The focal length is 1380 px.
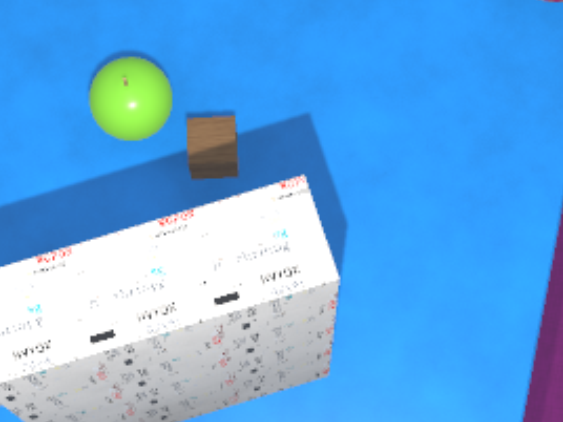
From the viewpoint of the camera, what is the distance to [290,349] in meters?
0.842

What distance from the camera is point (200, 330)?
721 mm

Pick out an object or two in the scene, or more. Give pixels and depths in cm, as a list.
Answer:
- cube [213,148]: 98.8 cm
- box [158,320]: 70.1 cm

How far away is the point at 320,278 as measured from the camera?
706mm

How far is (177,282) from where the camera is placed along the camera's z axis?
707 millimetres

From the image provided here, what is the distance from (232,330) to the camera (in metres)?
0.744

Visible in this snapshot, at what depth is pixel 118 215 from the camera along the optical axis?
101.0 cm
